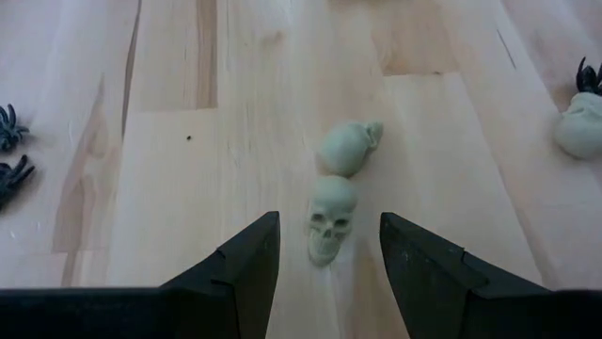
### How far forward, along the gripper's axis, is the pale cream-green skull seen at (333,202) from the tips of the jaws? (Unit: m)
Still 0.012 m.

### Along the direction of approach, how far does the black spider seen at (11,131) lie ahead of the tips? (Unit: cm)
Looks like 3.7 cm.

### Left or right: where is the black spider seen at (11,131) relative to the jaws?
My answer: left.

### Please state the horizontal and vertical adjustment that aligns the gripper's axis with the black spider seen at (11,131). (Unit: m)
Shift 0.142 m left and 0.026 m up.

